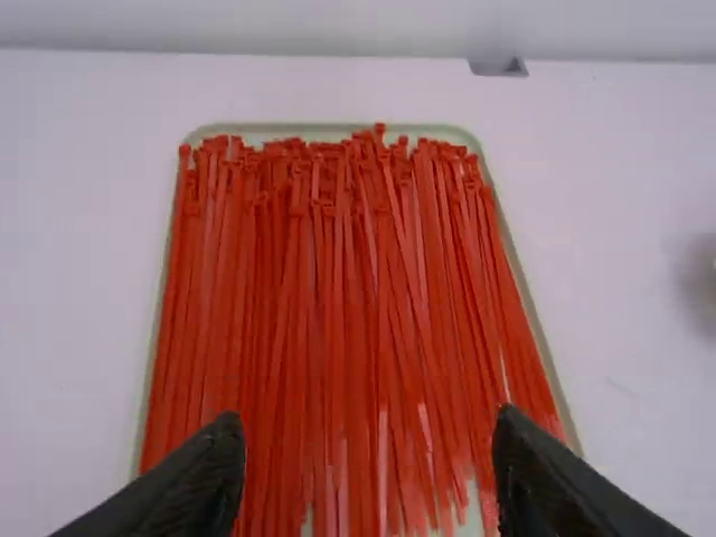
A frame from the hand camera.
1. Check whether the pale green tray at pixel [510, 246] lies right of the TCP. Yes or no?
yes
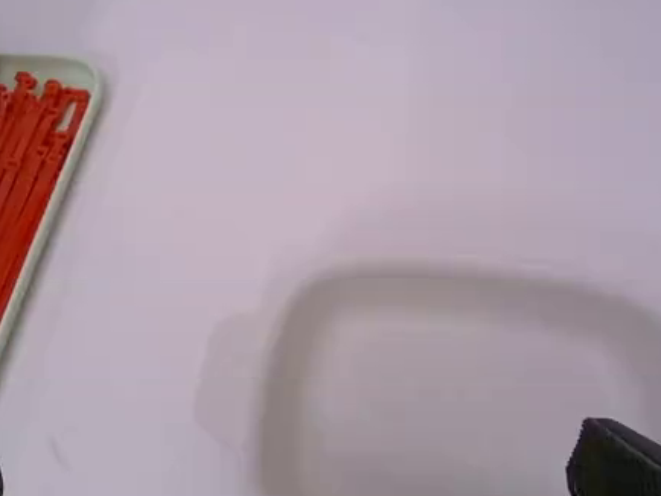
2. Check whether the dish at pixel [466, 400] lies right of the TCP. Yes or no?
yes
